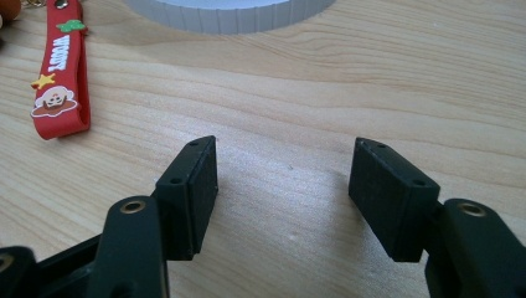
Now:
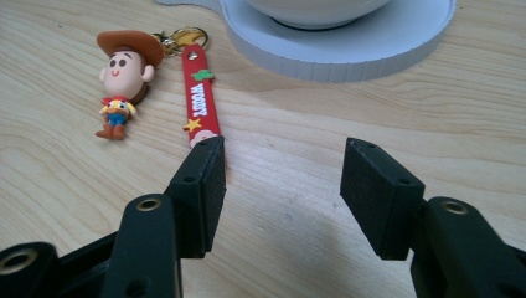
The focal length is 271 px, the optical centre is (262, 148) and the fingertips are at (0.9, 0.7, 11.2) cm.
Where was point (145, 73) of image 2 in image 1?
out of view
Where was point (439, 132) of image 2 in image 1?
[332, 82]
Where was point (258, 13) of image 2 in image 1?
out of view
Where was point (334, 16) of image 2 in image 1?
out of view
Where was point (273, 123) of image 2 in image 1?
[152, 79]
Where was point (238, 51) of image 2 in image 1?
[123, 1]
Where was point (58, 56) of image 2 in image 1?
out of view
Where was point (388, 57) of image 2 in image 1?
[281, 3]
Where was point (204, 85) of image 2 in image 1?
[70, 36]
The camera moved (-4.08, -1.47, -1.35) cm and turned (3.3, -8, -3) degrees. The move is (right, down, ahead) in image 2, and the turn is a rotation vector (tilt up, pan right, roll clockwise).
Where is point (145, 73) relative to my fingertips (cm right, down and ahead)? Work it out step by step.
In image 1: out of view, so can't triangulate
Depth by eye ≈ 17.0 cm
Right of the camera = (x − centre x) × depth / focal length = (145 − 262) × 17.0 / 271 = -7.3 cm
Down from the camera = (y − centre y) × depth / focal length = (73 − 148) × 17.0 / 271 = -4.7 cm
From the fingertips = (right, down, depth) − fingertips = (-7.3, -4.7, 17.0) − (0.9, 0.7, 11.2) = (-8.2, -5.4, 5.8) cm
Between the fingers? no
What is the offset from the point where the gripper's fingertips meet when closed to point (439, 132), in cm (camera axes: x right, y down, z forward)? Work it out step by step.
In image 1: (332, 82)
Lens distortion: small
Corrected for the turn = (332, 82) rotated by (-3.3, 8, 3) degrees = (376, 100)
Parallax in x = 376 − 439 = -63 px
Pixels from centre = 376 − 262 = 114 px
Depth = (focal length × move right − pixels from centre × move ahead) / parallax = (271 × (-4.08) − 114 × (-1.35)) / (-63) = (-1105.68 − (-153.9)) / (-63) = -951.78 / (-63) = 15.1 cm
Right of the camera ≈ 10.0 cm
Down from the camera ≈ -0.9 cm
From the fingertips = (right, down, depth) − fingertips = (10.0, -0.9, 15.1) − (0.9, 0.7, 11.2) = (9.1, -1.6, 3.9) cm
Between the fingers? no
